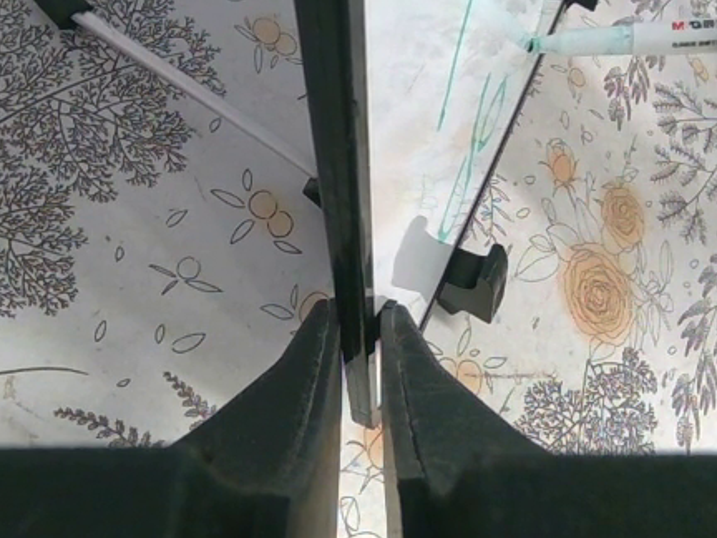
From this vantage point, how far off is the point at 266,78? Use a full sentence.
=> The range from the camera to the point at 266,78 is 23.0 cm.
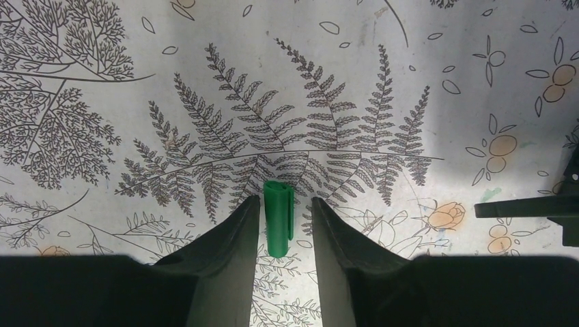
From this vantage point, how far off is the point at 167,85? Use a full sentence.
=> The range from the camera to the point at 167,85 is 12.8 cm.
